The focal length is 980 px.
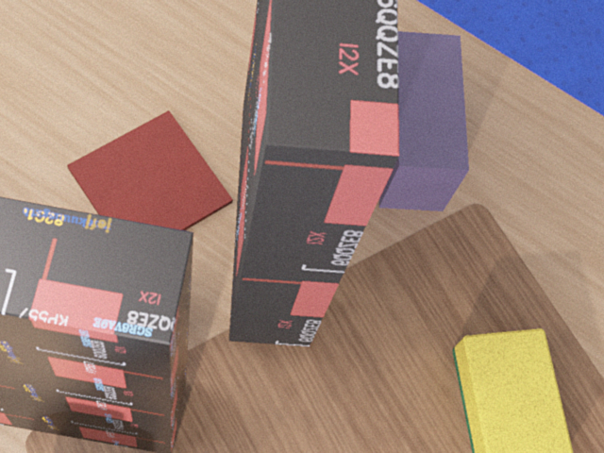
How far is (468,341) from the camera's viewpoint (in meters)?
0.68

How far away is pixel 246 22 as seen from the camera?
0.80 meters

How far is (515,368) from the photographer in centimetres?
67.6

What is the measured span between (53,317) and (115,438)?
0.807 ft

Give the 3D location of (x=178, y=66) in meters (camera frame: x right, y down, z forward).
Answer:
(-0.098, -0.127, 0.774)

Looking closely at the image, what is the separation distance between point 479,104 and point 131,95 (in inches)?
10.98

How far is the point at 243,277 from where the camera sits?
1.866ft

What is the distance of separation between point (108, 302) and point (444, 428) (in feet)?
1.14

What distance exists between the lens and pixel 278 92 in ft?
1.39

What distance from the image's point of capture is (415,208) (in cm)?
74.7

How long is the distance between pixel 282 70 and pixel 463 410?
35.1 centimetres

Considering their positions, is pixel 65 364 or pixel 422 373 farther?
pixel 422 373

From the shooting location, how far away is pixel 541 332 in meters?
0.69

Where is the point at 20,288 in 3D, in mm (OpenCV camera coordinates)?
(-118, 26, 407)

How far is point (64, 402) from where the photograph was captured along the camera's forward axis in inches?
21.61

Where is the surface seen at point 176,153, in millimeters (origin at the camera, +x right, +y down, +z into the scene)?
(-95, -55, 737)

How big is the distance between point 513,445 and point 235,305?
21.0 cm

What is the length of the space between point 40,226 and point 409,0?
49.3 cm

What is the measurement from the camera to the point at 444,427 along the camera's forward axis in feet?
2.25
